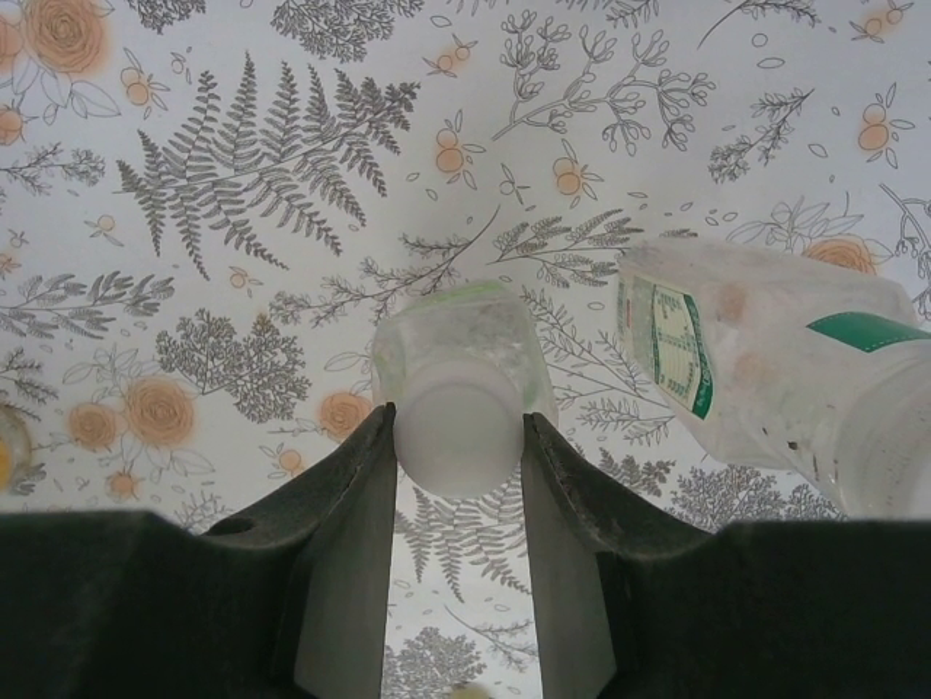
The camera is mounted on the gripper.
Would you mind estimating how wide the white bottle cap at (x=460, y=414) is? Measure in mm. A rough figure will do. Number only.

29

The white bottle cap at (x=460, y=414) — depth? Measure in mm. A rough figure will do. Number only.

130

